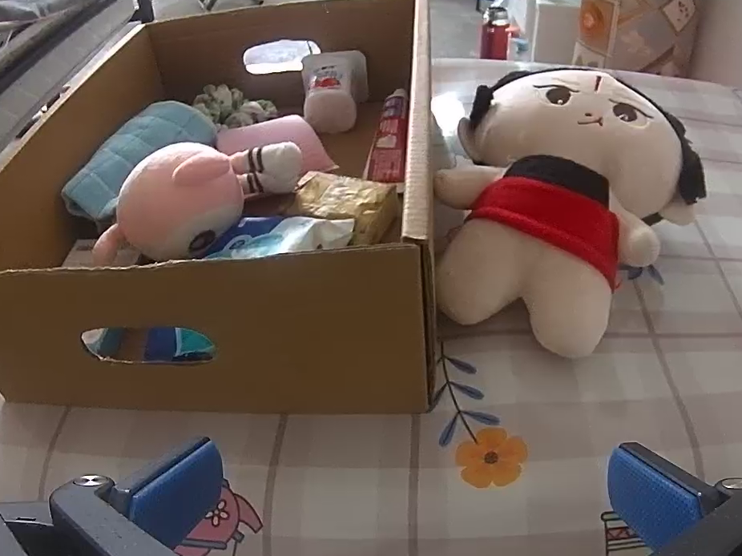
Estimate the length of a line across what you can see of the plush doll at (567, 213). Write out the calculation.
Physical size: about 12.2 cm
Edge pixels: (466, 165), (656, 256)
Size in pixels = sqrt((656 - 466)^2 + (256 - 165)^2) = 211 px
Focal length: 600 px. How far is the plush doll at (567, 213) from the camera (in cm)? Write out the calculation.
Depth = focal length * physical size / size in pixels = 600 * 12.2 / 211 = 34.7 cm
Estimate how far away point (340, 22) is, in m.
0.502
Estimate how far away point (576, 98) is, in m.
0.348
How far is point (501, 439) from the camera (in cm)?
29.4
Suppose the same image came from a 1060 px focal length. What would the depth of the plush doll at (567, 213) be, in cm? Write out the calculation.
Depth = focal length * physical size / size in pixels = 1060 * 12.2 / 211 = 61.3 cm
